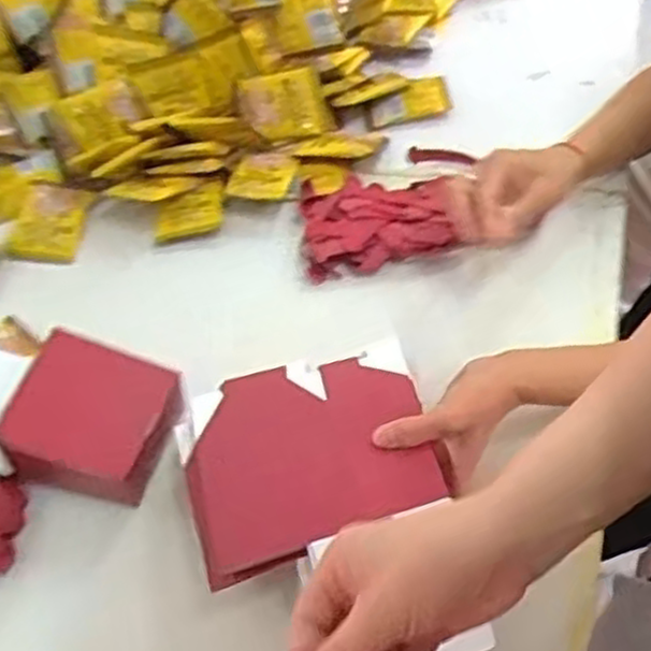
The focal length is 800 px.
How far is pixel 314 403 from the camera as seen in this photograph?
2.061 feet

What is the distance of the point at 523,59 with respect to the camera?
3.470 feet

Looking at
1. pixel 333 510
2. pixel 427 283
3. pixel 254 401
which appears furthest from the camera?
pixel 427 283

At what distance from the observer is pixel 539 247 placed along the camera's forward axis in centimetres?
76.7

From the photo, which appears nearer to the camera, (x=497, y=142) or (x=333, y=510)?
(x=333, y=510)

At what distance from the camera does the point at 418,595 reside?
0.34 m

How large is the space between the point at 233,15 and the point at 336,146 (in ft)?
0.56

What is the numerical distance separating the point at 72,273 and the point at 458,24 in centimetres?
53.8

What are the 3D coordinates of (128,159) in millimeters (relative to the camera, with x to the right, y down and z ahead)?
(-190, -164, 883)

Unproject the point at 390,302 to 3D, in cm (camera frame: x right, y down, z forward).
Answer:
(6.7, -2.1, 78.6)

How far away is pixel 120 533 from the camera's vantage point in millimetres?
713

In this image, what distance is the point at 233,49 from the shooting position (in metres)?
0.91

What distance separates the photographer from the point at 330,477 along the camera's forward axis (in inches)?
23.25

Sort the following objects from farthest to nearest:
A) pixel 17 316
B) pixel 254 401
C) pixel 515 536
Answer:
pixel 17 316
pixel 254 401
pixel 515 536

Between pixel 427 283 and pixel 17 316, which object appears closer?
pixel 427 283

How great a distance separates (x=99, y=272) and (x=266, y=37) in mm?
304

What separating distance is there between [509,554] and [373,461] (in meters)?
0.26

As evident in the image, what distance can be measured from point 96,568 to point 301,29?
58.9 cm

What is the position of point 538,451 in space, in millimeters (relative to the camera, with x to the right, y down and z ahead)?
(98, 58, 353)

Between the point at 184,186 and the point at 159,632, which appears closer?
the point at 159,632

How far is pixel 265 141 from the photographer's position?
91.5cm

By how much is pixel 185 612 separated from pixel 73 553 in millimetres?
119

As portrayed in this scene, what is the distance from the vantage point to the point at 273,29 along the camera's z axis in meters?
0.91
